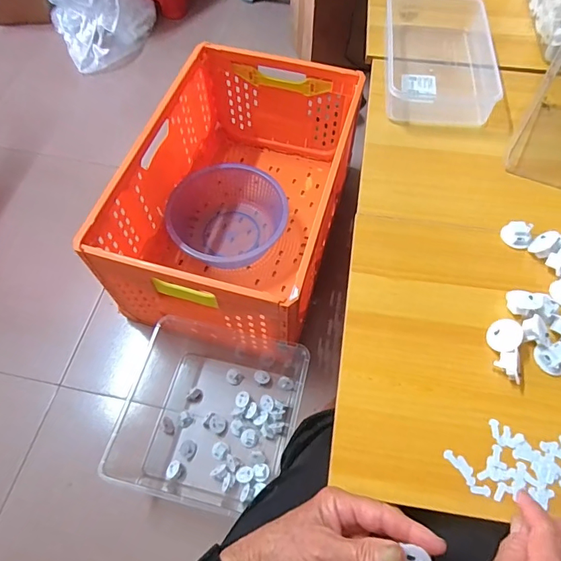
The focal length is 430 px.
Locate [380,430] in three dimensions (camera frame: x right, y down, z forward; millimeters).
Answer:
(92, 137, 400)

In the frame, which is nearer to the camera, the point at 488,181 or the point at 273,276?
the point at 488,181

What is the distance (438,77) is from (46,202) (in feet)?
3.711

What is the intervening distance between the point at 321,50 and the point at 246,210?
0.574 metres

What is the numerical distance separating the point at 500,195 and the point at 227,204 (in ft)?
2.483

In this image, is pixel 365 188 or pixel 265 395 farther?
pixel 265 395

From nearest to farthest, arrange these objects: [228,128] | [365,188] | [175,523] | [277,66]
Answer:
[365,188], [175,523], [277,66], [228,128]

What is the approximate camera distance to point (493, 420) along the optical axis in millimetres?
398

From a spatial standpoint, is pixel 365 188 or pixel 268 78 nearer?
pixel 365 188

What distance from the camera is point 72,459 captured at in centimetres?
88.0

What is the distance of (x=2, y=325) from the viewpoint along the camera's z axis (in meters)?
1.232

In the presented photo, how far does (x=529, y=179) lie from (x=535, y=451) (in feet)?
1.065

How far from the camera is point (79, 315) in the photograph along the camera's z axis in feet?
4.618

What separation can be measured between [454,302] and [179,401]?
640 mm

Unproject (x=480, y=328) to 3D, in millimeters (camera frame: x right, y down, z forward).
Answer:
(207, 50, 446)

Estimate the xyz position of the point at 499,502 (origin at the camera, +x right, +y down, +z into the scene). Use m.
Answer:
(0.185, 0.187, 0.367)

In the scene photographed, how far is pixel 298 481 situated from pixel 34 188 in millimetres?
1161

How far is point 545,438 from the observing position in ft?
1.281

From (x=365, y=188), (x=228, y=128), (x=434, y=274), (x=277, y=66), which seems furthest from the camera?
(x=228, y=128)

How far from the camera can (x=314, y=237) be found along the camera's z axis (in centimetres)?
73.8

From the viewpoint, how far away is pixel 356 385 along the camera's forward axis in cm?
41.4

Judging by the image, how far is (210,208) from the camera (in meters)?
1.132

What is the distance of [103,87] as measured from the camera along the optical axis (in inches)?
57.32
